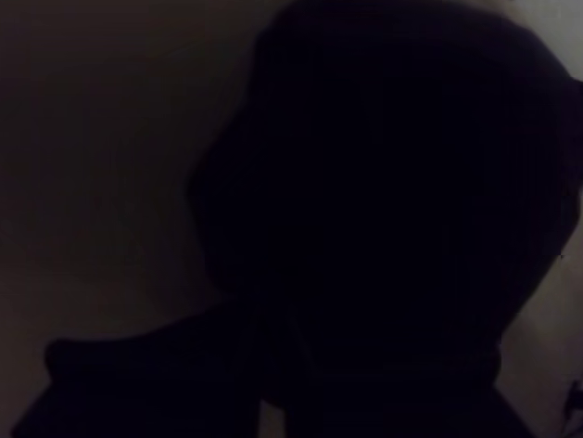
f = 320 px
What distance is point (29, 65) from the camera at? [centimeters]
12 centimeters, roughly.
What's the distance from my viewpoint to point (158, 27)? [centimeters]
15 centimeters, roughly.
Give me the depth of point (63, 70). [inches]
About 5 inches from the camera.
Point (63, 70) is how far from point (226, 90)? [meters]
Looks like 0.09 meters.
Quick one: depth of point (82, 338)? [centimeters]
Depth: 11 centimeters.
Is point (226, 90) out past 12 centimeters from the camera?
Yes
